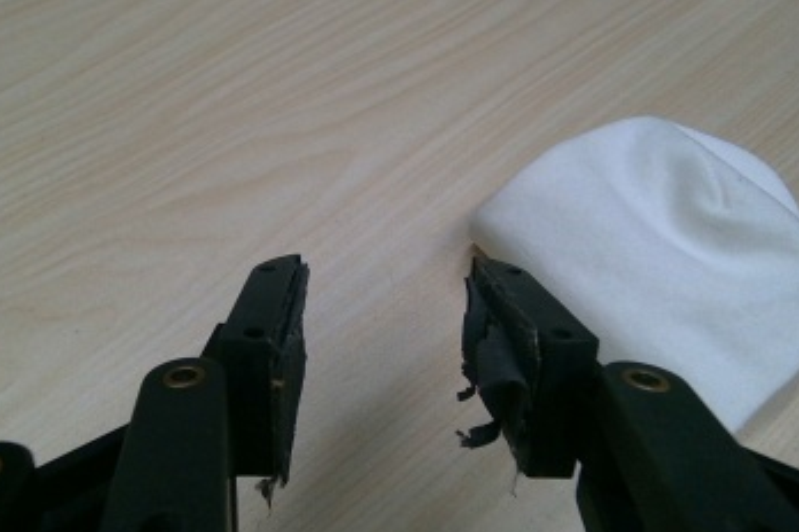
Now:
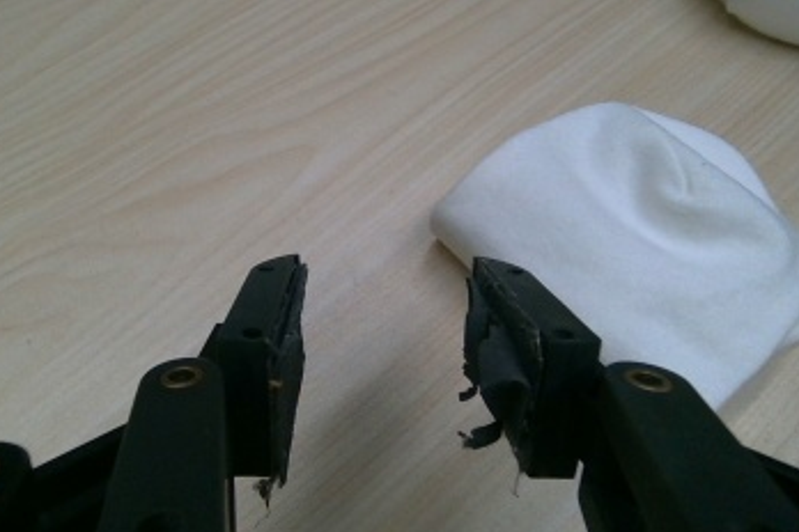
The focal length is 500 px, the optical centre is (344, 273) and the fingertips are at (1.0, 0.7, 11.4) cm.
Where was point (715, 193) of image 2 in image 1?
[751, 207]
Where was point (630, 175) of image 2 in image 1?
[666, 188]
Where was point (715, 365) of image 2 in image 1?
[748, 374]
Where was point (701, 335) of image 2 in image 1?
[736, 345]
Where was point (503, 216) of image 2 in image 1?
[543, 224]
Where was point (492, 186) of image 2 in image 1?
[532, 195]
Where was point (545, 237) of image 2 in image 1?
[584, 245]
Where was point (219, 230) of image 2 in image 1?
[260, 229]
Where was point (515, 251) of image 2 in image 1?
[554, 257]
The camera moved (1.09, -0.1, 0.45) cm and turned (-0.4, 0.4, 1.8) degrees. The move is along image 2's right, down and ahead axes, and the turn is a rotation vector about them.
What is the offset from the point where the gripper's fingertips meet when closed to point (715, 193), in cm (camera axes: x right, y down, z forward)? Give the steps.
Match in image 1: (751, 207)
Lens distortion: small
With the camera's turn undone = (751, 207) rotated by (0.4, -0.4, -1.8) degrees = (743, 191)
Disparity in x = 743 - 715 = 28 px
Pixels from centre = 743 - 344 = 399 px
Depth = (focal length * move right - pixels from centre * move ahead) / disparity = (500 * 1.09 - 399 * 0.45) / 28 = (545 - 179.55) / 28 = 365.45 / 28 = 13.1 cm
Right of the camera: about 9.9 cm
Down from the camera: about -2.1 cm
Offset = (right, down, depth) - fingertips = (9.9, -2.1, 13.1) - (1.0, 0.7, 11.4) = (8.9, -2.8, 1.7) cm
If I closed now, would that point be between the fingertips? no
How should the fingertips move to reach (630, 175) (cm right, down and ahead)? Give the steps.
Match in image 1: (666, 188)
Lens distortion: small
With the camera's turn undone = (666, 188) rotated by (0.4, -0.4, -1.8) degrees = (659, 175)
Disparity in x = 659 - 630 = 29 px
Pixels from centre = 659 - 344 = 315 px
Depth = (focal length * move right - pixels from centre * move ahead) / disparity = (500 * 1.09 - 315 * 0.45) / 29 = (545 - 141.75) / 29 = 403.25 / 29 = 13.9 cm
Right of the camera = (x - centre x) * depth / focal length = (630 - 344) * 13.9 / 500 = 8.0 cm
Down from the camera = (y - centre y) * depth / focal length = (175 - 273) * 13.9 / 500 = -2.7 cm
Offset = (right, down, depth) - fingertips = (8.0, -2.7, 13.9) - (1.0, 0.7, 11.4) = (7.0, -3.4, 2.5) cm
If I closed now, would that point be between the fingertips? no
